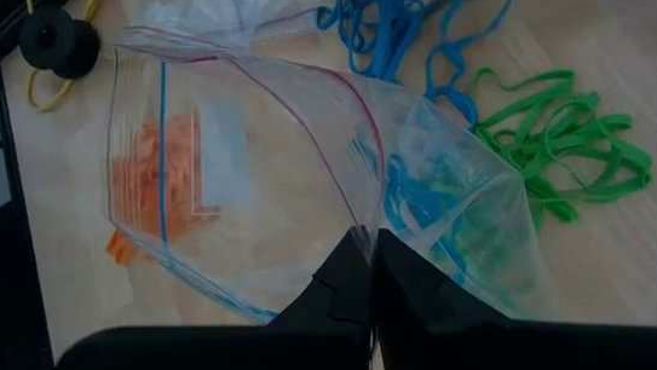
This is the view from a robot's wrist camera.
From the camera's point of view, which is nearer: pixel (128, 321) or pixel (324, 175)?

pixel (324, 175)

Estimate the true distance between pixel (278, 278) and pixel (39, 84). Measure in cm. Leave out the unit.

39.1

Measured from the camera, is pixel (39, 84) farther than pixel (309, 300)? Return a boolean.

True

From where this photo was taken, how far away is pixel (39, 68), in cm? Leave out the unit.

40.4

